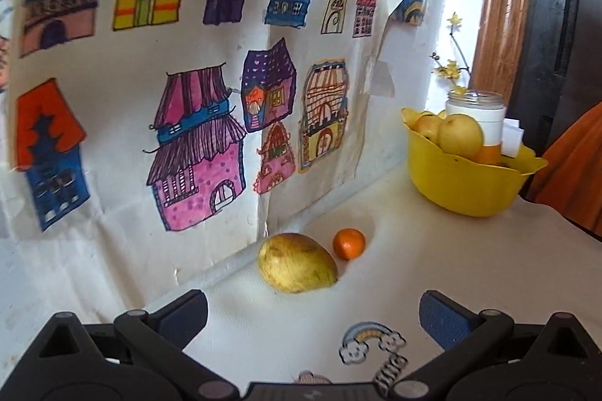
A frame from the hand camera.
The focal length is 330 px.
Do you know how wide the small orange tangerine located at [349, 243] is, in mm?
approx. 34 millimetres

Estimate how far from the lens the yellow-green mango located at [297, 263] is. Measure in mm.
approx. 262 millimetres

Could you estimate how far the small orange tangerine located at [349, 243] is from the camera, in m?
approx. 0.323 metres

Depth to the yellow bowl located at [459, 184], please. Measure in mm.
approx. 375 millimetres

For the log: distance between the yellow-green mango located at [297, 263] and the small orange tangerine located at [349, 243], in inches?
approx. 3.1 inches

